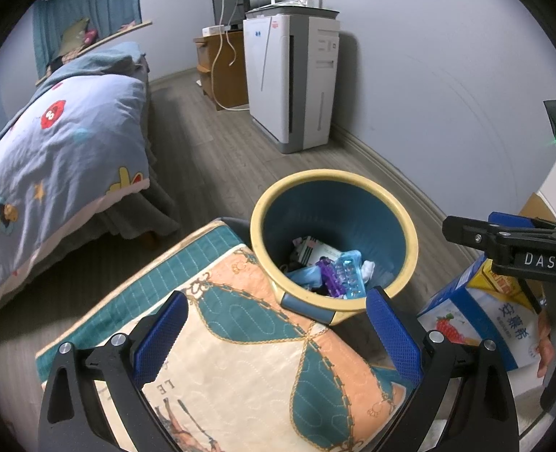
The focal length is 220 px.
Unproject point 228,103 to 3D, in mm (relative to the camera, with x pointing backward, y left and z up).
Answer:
(-1193, 305, 749)

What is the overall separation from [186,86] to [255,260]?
2.130 m

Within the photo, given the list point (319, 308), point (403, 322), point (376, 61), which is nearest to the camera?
point (403, 322)

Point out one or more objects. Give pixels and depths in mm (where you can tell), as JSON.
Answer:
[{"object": "blue quilt", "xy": [60, 143]}, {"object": "patterned cushion", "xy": [241, 370], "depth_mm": 225}, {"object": "milk carton box", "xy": [488, 315]}, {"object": "white air purifier", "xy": [293, 81], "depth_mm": 641}]

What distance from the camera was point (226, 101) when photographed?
117.6cm

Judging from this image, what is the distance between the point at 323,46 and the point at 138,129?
64.9cm

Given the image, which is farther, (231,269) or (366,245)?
(366,245)

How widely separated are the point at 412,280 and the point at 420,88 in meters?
0.568

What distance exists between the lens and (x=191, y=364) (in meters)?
0.225

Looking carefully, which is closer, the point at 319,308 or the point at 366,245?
the point at 319,308

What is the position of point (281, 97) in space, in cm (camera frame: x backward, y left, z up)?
(-69.5, -1.4, 45.4)

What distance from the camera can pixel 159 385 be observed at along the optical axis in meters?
0.202

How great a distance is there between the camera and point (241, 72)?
1051mm

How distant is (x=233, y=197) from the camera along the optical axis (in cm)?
72.8

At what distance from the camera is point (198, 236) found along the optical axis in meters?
0.339

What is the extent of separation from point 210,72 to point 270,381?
1.394m

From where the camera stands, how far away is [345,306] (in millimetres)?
241

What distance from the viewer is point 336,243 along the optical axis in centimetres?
51.0
